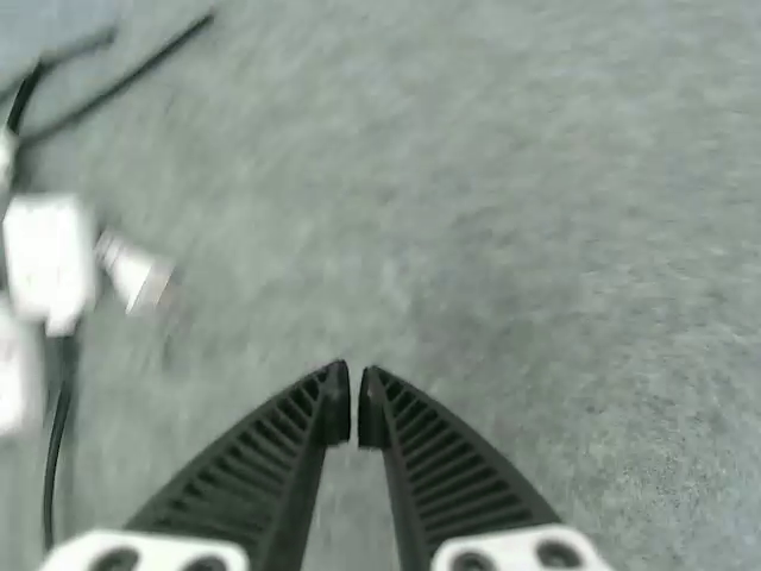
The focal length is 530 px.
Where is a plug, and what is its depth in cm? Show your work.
Position in the image: (140, 274)
Opposite edges: (99, 261), (166, 297)
Size in pixels = sqrt((166 - 99)^2 + (297 - 261)^2) = 76 px
Actual size ≈ 3.5 cm
Distance from the camera = focal length * actual size / size in pixels = 530 * 3.5 / 76 = 24.4 cm
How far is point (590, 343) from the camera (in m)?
0.29
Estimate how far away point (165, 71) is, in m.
0.29
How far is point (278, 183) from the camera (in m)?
0.29
